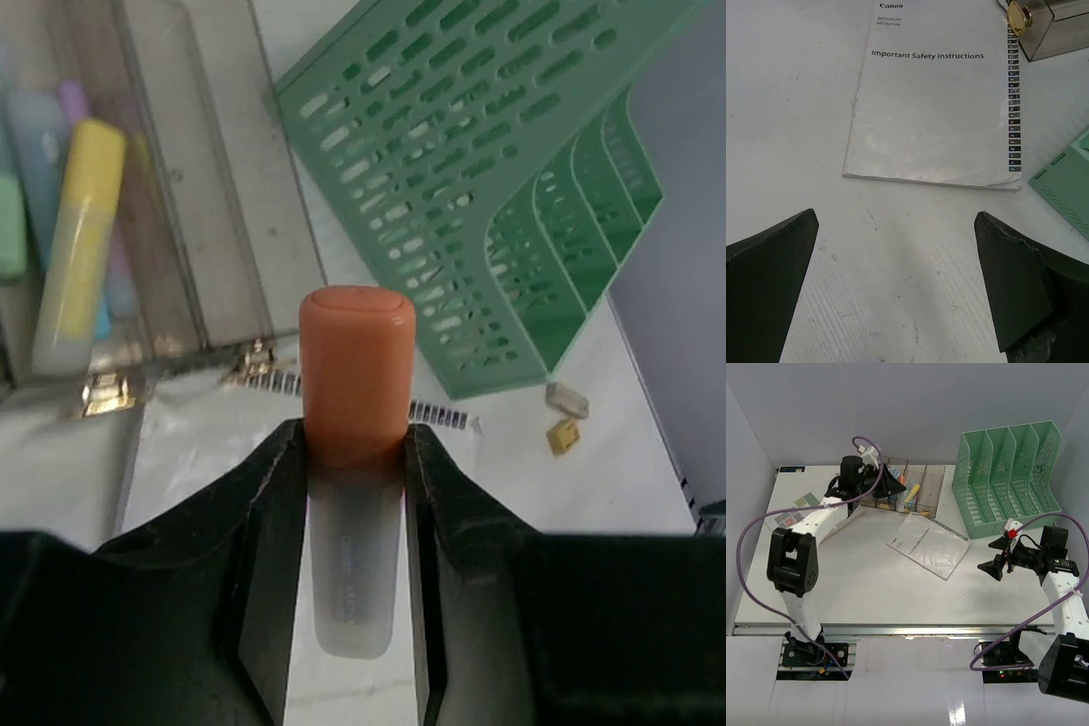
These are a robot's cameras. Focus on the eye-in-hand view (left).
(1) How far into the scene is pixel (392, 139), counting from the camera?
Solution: about 36.0 cm
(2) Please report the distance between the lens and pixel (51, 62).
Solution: about 30.6 cm
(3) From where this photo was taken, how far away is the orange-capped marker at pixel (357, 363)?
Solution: about 12.3 cm
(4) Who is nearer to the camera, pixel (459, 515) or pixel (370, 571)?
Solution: pixel (459, 515)
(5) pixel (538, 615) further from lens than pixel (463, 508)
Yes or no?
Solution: no
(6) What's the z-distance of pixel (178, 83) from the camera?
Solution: about 35.6 cm
